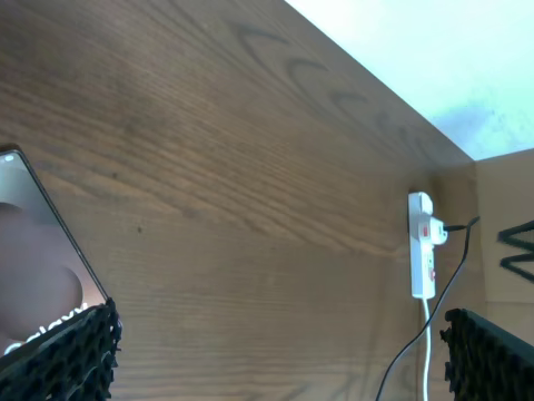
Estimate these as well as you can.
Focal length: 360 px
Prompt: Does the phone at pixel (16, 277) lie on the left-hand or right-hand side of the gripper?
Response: Left

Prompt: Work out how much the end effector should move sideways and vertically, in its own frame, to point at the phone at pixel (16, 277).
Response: 19.7cm left; 8.9cm down

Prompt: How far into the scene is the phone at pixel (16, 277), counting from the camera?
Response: Approximately 25.5cm

